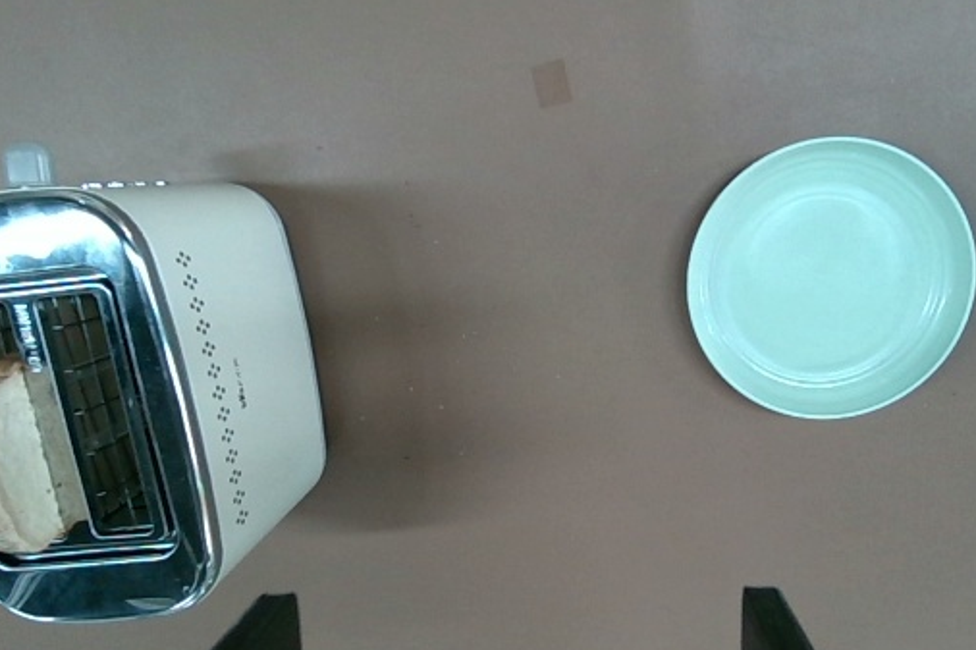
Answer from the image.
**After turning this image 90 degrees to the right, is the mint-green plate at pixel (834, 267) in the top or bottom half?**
Bottom.

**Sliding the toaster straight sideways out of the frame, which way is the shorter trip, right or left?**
Left.

